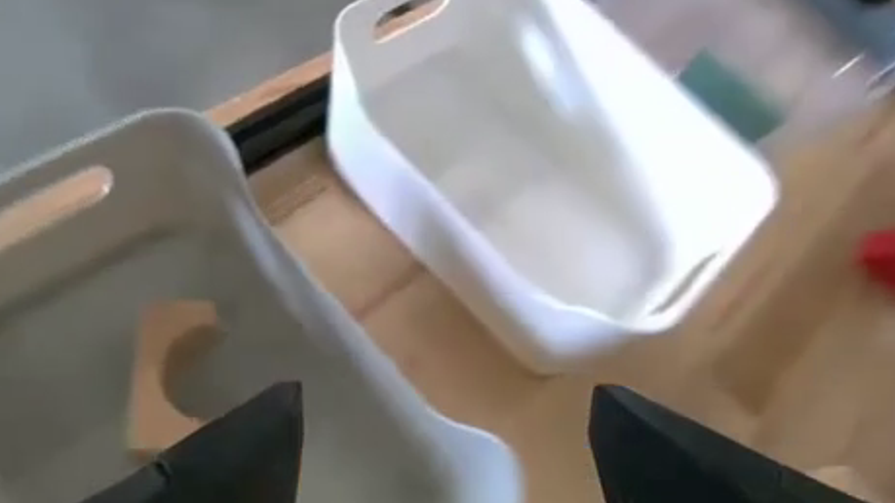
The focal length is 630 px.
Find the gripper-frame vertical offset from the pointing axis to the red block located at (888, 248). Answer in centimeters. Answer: For the arm to point straight at the red block located at (888, 248), its up/down shift in the gripper's frame is 4.8 cm down.
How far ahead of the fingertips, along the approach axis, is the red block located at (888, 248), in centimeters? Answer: It's 30.2 cm.
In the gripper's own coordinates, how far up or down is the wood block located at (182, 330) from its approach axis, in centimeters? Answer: The gripper's vertical error to the wood block located at (182, 330), expressed in its own frame, is 4.2 cm down.
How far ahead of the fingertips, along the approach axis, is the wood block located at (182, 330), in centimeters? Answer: It's 14.2 cm.
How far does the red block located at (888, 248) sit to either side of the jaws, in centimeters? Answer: 30.8 cm right to line up with the red block located at (888, 248).
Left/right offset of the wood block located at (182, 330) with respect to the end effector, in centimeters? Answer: About 10.0 cm left, I think.
